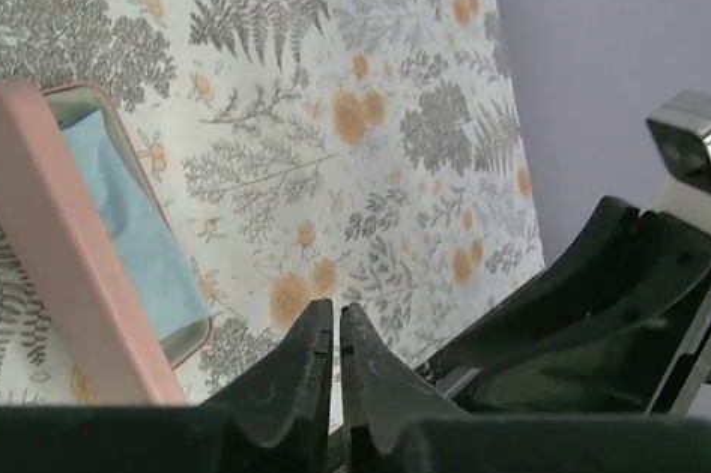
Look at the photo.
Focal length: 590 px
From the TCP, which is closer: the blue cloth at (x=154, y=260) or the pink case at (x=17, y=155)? the pink case
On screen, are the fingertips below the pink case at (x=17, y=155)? yes
